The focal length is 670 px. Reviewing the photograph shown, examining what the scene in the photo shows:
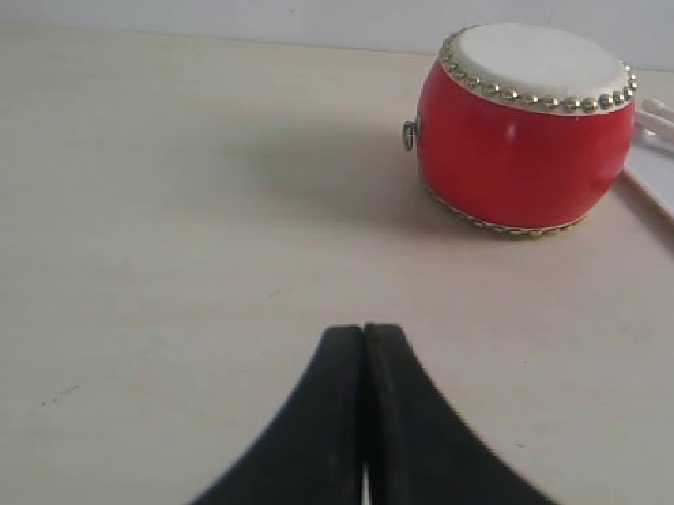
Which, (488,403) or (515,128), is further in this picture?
(515,128)

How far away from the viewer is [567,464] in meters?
0.311

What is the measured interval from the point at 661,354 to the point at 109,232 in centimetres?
32.3

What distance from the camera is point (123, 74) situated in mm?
575

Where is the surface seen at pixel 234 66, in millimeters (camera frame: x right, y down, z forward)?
(-94, -171, 604)

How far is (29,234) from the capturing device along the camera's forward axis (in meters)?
0.404

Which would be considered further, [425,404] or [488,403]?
[488,403]

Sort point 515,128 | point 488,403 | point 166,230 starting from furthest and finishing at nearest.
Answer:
point 166,230
point 515,128
point 488,403

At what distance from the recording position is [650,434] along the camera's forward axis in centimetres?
32.7

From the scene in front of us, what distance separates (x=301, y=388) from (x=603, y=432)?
10.80 inches

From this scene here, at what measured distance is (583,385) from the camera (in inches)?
13.63

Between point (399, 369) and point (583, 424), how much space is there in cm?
26.3

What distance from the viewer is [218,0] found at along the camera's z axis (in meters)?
0.627

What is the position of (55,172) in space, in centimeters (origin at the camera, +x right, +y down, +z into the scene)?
(-18.9, -5.4, 45.6)

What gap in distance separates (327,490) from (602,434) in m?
0.290

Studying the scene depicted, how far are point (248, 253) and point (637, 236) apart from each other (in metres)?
0.258

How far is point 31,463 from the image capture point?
0.969 feet

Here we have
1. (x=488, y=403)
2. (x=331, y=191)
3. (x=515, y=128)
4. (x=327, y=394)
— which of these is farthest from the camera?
(x=331, y=191)

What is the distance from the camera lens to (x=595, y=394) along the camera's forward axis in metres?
0.343

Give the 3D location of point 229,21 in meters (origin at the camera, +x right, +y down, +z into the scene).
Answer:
(-0.105, -0.225, 0.641)

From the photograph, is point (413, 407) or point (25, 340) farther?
point (25, 340)

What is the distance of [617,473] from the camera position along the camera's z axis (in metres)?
0.310

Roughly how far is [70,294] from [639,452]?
0.297m
